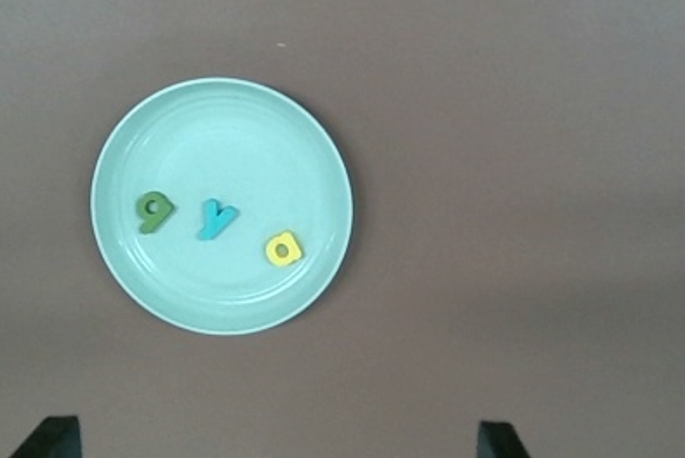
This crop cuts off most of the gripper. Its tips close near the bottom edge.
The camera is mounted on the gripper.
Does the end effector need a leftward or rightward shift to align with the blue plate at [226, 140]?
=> left
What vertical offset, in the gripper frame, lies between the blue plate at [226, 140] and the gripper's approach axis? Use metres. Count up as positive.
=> +0.057
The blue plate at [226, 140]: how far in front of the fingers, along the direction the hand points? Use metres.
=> 0.362
